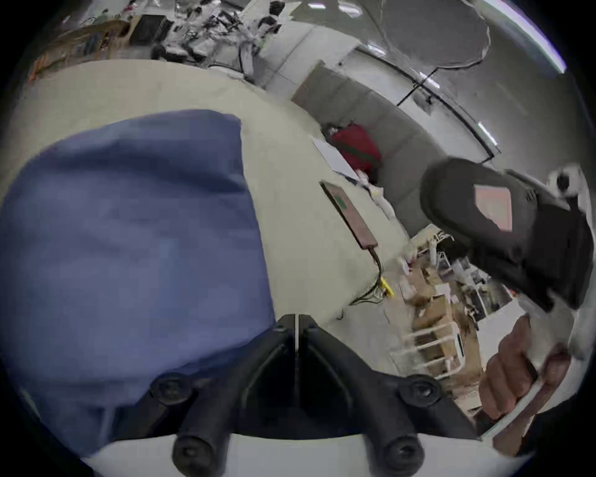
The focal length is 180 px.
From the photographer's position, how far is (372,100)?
2.046ft

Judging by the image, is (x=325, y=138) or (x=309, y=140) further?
(x=325, y=138)

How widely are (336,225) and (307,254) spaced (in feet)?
0.35

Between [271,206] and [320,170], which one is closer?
[271,206]

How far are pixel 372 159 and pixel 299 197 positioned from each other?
0.49 meters

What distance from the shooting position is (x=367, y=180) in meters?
0.65

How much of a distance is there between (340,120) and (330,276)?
85.1 cm

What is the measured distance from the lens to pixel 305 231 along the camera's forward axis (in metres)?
0.23

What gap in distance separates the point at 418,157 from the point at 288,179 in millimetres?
618

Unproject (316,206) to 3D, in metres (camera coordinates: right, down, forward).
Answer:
(0.031, -0.054, 0.289)

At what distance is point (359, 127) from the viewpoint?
2.105 ft

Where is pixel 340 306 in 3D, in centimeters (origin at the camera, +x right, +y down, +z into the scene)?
(4.9, 7.9, 19.3)

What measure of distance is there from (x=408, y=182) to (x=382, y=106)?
386 mm

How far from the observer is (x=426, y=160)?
1.758 feet

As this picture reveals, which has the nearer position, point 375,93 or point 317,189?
point 317,189

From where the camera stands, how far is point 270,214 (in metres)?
0.21

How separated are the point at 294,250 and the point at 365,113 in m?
0.83

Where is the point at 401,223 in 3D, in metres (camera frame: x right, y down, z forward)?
(0.430, -0.064, 0.651)

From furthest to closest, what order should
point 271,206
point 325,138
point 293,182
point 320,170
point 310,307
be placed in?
point 325,138 → point 320,170 → point 293,182 → point 271,206 → point 310,307

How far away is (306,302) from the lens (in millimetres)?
169

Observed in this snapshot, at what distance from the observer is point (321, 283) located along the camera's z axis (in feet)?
0.65

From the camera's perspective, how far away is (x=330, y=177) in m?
0.42

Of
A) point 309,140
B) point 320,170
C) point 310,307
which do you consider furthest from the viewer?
point 309,140
